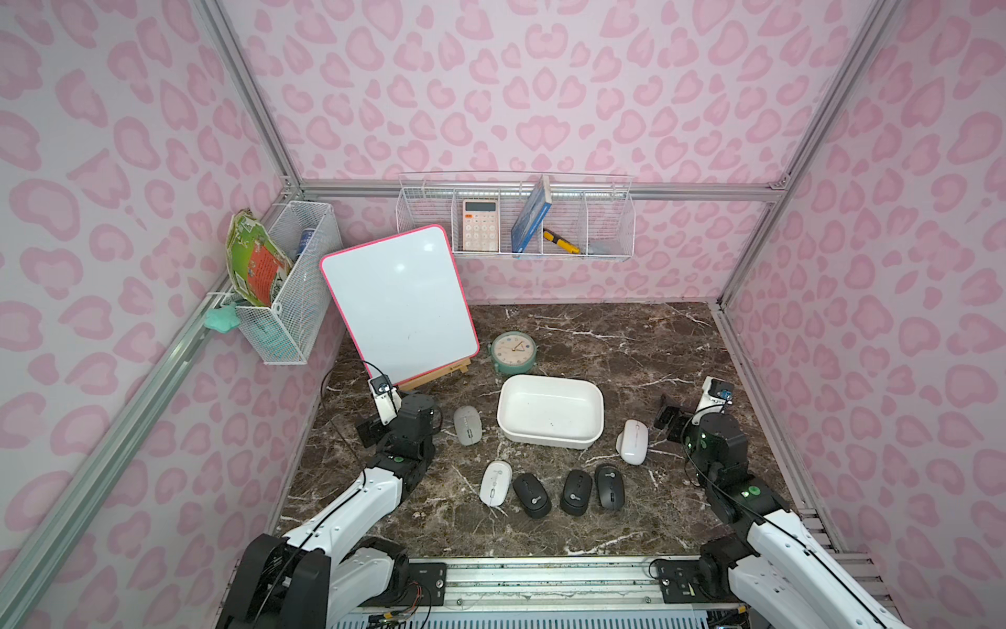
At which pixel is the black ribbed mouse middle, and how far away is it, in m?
(610, 480), 0.855 m
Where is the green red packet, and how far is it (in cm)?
(258, 266), 76.3 cm
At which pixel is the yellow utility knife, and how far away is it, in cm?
(551, 236), 99.9 cm
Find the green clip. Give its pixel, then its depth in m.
(220, 321), 0.626 m
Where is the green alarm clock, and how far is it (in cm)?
(513, 352), 107.4 cm
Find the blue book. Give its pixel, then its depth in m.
(534, 214), 0.892 m
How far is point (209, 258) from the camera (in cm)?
72.0
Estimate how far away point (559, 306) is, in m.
1.223
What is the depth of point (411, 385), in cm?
98.4
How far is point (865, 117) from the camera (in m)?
0.772
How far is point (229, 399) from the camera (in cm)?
77.3
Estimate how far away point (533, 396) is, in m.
1.023
